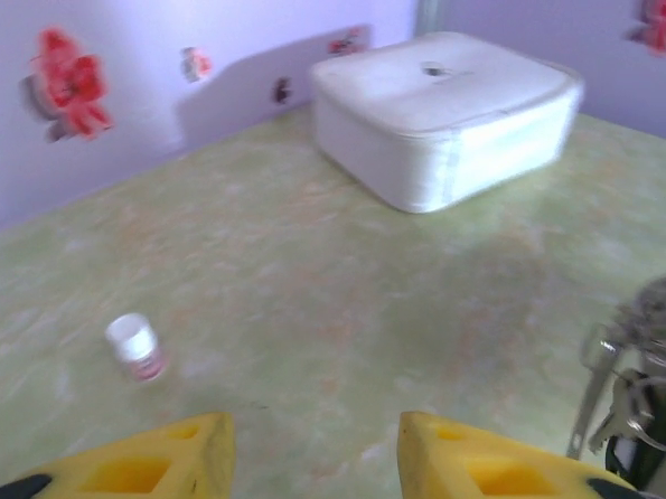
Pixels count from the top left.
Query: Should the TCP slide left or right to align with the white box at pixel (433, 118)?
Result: right
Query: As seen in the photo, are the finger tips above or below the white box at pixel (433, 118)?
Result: below
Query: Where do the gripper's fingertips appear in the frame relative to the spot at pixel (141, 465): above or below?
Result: above
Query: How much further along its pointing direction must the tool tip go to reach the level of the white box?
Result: around 37.8 cm
